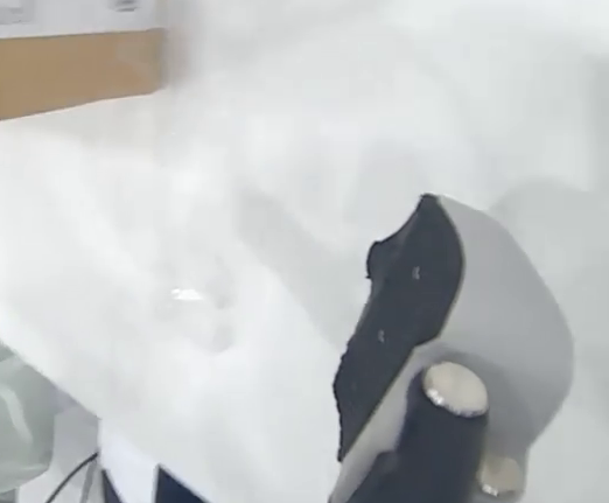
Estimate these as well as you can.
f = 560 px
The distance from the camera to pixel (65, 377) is 31.4 centimetres.
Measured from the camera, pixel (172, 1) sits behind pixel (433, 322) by 9.7 centimetres.
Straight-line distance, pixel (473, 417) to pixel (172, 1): 16.8 centimetres.
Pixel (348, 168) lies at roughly 17.7 centimetres from the camera.
